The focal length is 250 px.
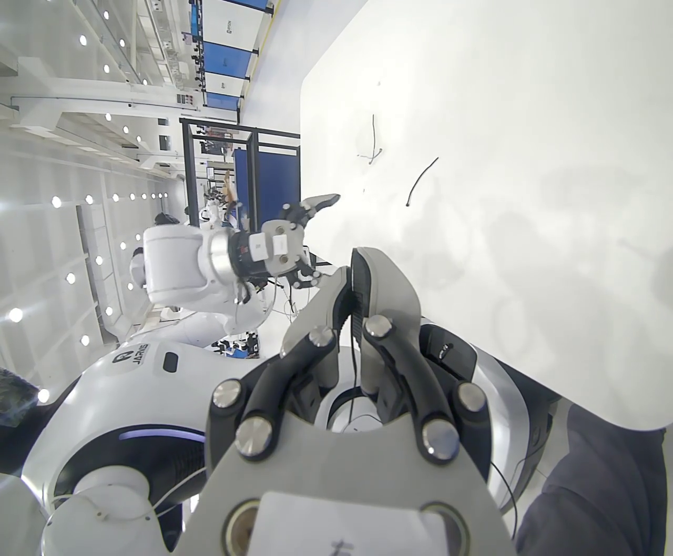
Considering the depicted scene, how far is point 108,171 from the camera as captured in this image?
493.0cm

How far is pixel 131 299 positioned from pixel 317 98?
6.829 m

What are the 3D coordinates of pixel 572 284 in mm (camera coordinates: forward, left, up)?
(236, -220, -17)

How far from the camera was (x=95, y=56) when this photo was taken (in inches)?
150.63

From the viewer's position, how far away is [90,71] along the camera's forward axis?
3796mm

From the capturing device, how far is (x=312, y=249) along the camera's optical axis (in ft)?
2.783

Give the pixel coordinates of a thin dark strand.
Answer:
[355,368]

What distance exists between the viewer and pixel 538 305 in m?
0.265

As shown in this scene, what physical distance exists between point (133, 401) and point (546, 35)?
0.704m

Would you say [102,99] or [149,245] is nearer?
[149,245]

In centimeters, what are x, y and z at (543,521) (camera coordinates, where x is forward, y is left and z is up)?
(35.3, -31.0, -39.3)

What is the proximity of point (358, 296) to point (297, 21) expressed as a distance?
3.705 meters

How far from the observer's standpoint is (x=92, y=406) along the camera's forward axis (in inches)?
13.88

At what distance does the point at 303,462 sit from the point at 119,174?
23.736 ft

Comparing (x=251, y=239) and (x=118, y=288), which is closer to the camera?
(x=251, y=239)

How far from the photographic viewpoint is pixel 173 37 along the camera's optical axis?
4083 millimetres

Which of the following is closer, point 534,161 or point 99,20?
point 534,161

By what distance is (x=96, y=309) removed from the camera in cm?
464.7
